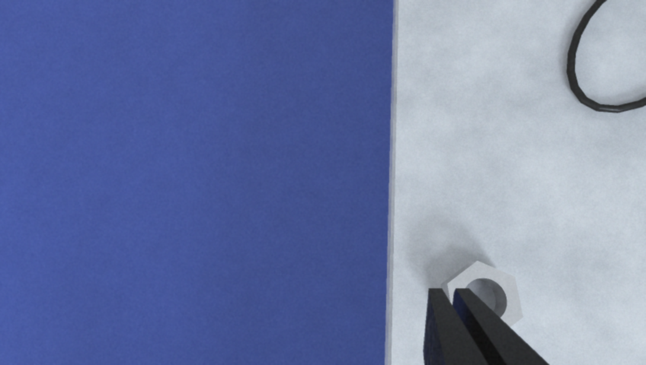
### Between pixel (193, 258) and pixel (548, 207), which is at greater depth?
Pixel (193, 258)

### Give the depth of the nut at (497, 284) relative to the camera. Measure in cm.
25.1 cm

### quick q: pixel (76, 226) under 200 cm from the cam? Write 1 for yes and 0 for no.
1

### please estimate depth for pixel (119, 113)
Measure in cm.
104.2 cm

### i need the depth for pixel (177, 239)
Measure in cm.
95.6 cm

### the depth at pixel (81, 242)? Measure in cm.
96.9 cm

### How far into the scene is pixel (327, 13), counting from the camera? Measure in cm.
106.9 cm

